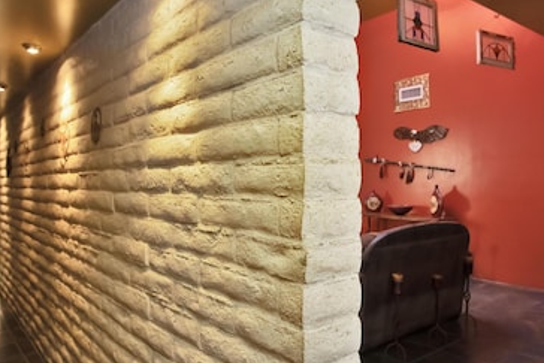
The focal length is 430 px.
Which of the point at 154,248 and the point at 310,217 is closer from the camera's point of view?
the point at 310,217

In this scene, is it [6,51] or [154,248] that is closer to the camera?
[154,248]

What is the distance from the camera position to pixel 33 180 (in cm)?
350

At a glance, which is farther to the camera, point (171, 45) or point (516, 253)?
point (516, 253)

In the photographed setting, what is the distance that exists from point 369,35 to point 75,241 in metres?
5.36

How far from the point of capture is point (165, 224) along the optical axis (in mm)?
1562

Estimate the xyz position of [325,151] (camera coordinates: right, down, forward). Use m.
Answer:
(0.13, -0.07, 1.00)

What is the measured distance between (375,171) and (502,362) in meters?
3.80

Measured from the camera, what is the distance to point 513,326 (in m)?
3.47

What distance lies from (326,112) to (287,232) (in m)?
0.30

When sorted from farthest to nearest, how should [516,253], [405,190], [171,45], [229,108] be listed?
[405,190] → [516,253] → [171,45] → [229,108]

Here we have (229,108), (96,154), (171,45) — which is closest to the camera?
(229,108)

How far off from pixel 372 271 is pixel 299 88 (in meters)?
2.14

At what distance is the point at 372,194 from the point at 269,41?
534 cm

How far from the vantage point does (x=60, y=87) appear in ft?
9.39

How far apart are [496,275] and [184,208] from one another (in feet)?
15.3

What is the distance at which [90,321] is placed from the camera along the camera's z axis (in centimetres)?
226

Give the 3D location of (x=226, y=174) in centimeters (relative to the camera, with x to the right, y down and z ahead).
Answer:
(-13, -2, 122)

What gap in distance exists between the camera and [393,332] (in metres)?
3.11

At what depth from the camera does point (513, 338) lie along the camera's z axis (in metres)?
3.22

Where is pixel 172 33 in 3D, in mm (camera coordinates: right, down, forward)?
(-344, -518, 1526)

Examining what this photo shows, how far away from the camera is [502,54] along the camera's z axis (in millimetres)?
3606

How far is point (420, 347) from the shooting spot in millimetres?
3122
